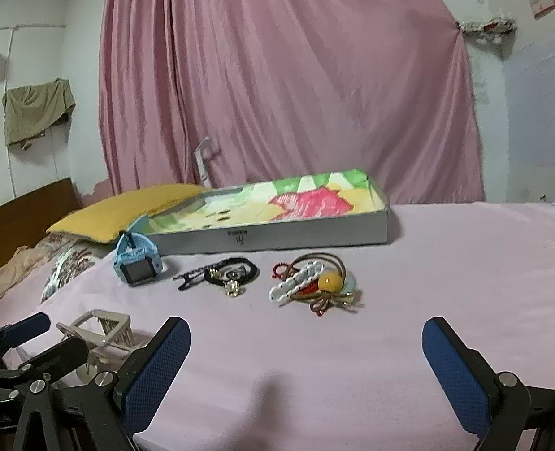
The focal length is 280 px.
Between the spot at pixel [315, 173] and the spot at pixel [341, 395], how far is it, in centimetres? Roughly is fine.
~139 cm
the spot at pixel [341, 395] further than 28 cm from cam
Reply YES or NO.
NO
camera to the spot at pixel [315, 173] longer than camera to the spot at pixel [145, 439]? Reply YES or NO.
YES
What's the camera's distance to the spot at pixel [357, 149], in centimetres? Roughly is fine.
~131 cm
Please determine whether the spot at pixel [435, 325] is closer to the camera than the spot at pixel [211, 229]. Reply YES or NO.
YES
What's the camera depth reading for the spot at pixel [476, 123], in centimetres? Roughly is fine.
~106 cm
